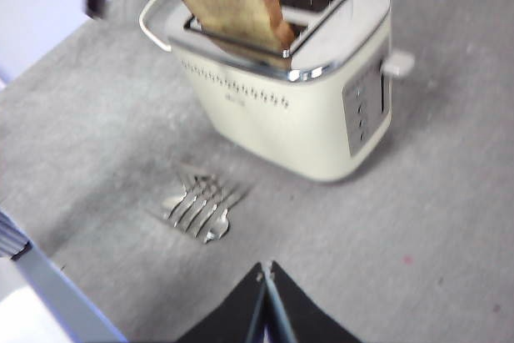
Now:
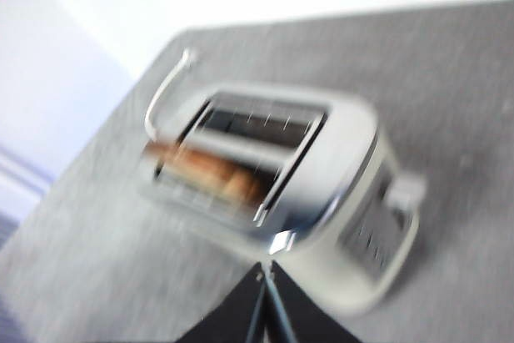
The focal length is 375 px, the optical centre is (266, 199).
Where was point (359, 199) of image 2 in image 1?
[364, 59]
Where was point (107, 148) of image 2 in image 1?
[93, 42]
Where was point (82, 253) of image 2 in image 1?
[62, 129]
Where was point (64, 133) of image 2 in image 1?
[32, 32]
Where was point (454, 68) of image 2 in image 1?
[434, 16]
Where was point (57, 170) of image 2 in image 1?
[17, 70]
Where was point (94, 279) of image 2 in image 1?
[75, 152]
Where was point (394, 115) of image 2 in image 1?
hidden
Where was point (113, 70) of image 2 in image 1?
out of view
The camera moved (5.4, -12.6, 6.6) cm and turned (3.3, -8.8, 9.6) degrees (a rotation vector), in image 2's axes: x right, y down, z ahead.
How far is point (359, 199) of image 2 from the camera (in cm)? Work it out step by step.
Same point in image 1: (364, 59)
Lens distortion: small
Corrected for the turn = (364, 59) rotated by (-3.3, 8.8, -9.6) degrees = (401, 57)
Shift in y = 57 - 199 = -142 px
Pixels from centre = 57 - 199 = -142 px
Depth = (focal length × move down - pixels from centre × move ahead) / shift = (375 × (-12.6) - (-142) × 6.6) / (-142) = (-4725 - (-937.2)) / (-142) = -3787.8 / (-142) = 26.7 cm
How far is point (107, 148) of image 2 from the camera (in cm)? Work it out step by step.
Same point in image 1: (93, 42)
Lens distortion: small
Corrected for the turn = (93, 42) rotated by (-3.3, 8.8, -9.6) degrees = (141, 99)
Shift in y = 99 - 148 = -49 px
Pixels from centre = 99 - 199 = -100 px
Depth = (focal length × move down - pixels from centre × move ahead) / shift = (375 × (-12.6) - (-100) × 6.6) / (-49) = (-4725 - (-660)) / (-49) = -4065 / (-49) = 83.0 cm
